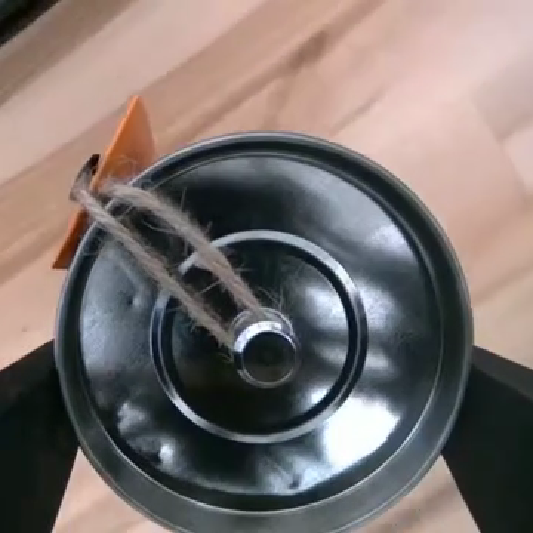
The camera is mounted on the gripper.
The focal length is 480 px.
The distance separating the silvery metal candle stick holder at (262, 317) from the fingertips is 29 mm.
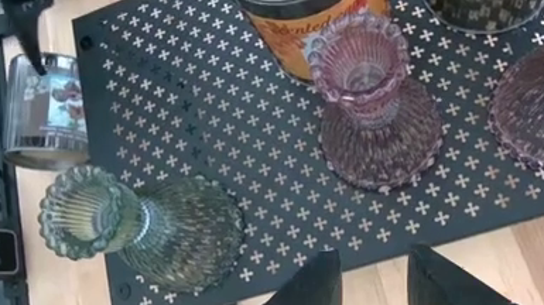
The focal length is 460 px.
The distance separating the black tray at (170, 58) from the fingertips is 242 mm.
